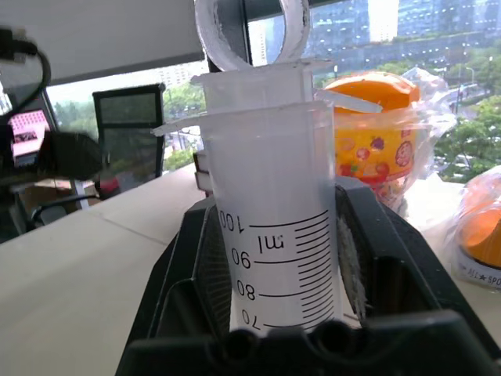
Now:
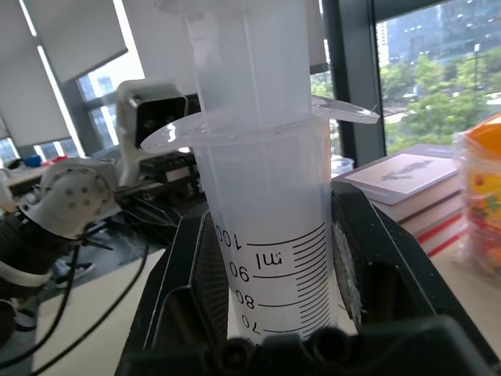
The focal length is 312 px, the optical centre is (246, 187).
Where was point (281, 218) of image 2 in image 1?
moved
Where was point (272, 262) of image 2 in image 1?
moved
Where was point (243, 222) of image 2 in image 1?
moved
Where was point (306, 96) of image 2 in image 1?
moved
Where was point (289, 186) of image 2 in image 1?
moved
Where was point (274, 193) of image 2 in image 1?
moved
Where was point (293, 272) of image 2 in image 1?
moved
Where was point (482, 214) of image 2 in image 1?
hidden
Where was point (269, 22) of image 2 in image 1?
out of view
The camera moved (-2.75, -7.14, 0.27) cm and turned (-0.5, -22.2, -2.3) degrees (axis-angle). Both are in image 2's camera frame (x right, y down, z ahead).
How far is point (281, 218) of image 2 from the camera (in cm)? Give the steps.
Match in image 1: it moved, so can't triangulate
Depth ≈ 7.5 cm
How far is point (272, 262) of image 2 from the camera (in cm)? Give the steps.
Match in image 1: it moved, so can't triangulate
Depth ≈ 7.9 cm
